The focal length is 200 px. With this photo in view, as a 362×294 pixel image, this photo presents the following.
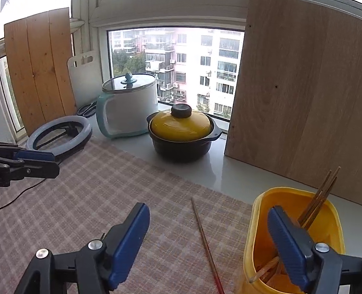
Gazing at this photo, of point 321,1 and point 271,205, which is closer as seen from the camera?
point 271,205

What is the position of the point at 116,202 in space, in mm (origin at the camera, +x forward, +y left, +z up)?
(394, 138, -114)

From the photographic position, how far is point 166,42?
1.977ft

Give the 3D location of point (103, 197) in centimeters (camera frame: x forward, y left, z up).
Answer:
(40.2, 17.1, -10.8)

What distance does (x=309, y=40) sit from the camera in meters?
0.292

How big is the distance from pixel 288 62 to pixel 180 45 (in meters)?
0.366

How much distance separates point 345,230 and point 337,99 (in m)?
0.285

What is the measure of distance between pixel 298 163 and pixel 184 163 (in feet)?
0.909

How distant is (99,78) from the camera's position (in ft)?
2.588

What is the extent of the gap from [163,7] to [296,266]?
61.4 cm

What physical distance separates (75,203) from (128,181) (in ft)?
0.444

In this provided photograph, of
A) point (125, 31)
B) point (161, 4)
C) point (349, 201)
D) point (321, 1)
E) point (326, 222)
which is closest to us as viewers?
point (326, 222)

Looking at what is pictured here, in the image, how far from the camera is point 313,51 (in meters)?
0.297

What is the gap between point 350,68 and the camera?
262mm

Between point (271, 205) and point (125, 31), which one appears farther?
point (125, 31)

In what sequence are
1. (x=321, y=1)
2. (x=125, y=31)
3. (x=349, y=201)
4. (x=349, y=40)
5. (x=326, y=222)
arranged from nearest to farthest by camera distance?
1. (x=326, y=222)
2. (x=349, y=40)
3. (x=321, y=1)
4. (x=349, y=201)
5. (x=125, y=31)

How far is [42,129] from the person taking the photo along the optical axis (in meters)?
0.607

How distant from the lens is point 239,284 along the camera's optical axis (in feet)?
0.686

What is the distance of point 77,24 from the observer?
615 millimetres

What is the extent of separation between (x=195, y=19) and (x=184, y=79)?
22.1 centimetres

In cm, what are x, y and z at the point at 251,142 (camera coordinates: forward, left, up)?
(46.0, -16.8, 1.2)

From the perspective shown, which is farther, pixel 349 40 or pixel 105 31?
pixel 105 31

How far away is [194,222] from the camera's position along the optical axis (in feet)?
1.157
